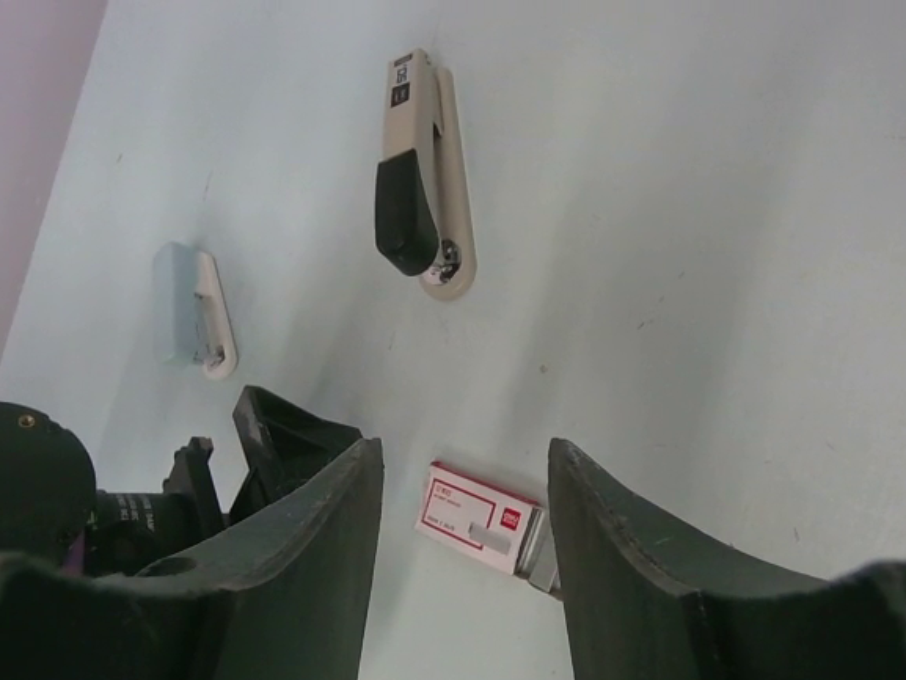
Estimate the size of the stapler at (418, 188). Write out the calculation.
Actual span ≈ 15.0 cm
Endpoints: (403, 57), (431, 294)
Span in the image = √((431 - 403)² + (294 - 57)²) = 239 px
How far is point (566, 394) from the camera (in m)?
0.32
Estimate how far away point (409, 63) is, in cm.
37.4
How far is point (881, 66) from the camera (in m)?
0.27
